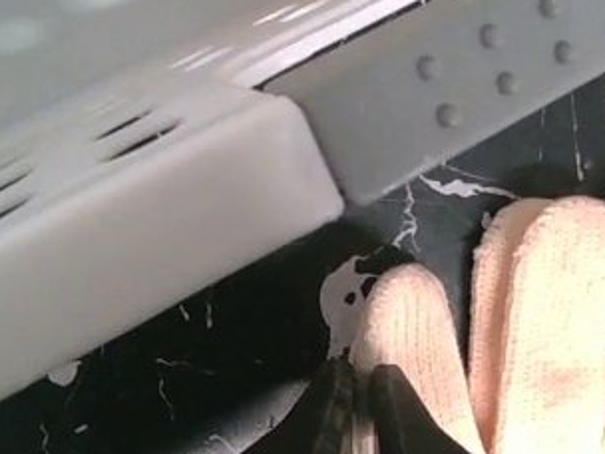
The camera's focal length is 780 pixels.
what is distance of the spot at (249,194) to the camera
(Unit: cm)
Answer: 6.4 centimetres
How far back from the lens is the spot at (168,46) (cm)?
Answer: 13.9 centimetres
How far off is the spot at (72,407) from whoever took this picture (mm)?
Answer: 148 millimetres
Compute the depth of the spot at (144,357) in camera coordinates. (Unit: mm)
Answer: 150 millimetres
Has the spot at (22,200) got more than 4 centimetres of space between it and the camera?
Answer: yes
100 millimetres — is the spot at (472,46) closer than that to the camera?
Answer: yes
